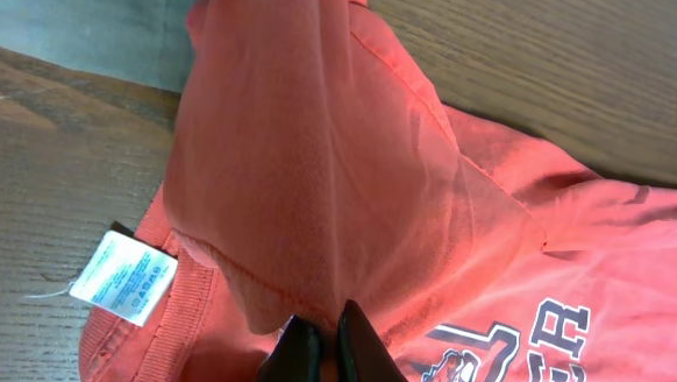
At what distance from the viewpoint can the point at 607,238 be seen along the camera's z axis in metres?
0.275

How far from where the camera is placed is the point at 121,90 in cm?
17.3

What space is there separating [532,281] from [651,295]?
13.1 centimetres

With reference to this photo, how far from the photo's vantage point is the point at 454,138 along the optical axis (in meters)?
0.229

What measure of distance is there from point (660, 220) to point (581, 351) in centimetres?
11.7

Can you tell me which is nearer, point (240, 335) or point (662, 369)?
point (240, 335)

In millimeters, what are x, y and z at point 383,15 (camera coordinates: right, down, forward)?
(26, -103, 221)

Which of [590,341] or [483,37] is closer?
[483,37]

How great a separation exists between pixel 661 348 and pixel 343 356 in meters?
0.366

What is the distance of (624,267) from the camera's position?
0.294 meters

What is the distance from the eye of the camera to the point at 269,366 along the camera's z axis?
0.062m

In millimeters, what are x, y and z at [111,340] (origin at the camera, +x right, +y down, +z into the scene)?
(-106, 70, 172)

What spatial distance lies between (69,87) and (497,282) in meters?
0.258

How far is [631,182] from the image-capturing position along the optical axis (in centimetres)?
29.8

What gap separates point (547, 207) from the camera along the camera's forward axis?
254 millimetres

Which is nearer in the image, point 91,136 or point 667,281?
point 91,136

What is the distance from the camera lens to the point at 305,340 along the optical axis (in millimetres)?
71

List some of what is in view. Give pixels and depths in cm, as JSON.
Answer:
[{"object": "white neck label", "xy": [123, 280], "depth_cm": 17.4}]
